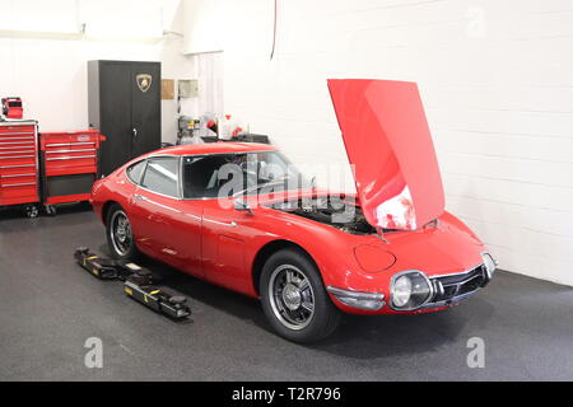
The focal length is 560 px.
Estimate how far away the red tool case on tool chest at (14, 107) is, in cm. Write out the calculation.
Endpoints: (12, 96), (13, 119)
Physical size ≈ 28.5 cm
Apparent size = √((13 - 12)² + (119 - 96)²) = 23 px
Distance from the camera = focal length · physical size / apparent size = 560 · 28.5 / 23 = 693.9 cm
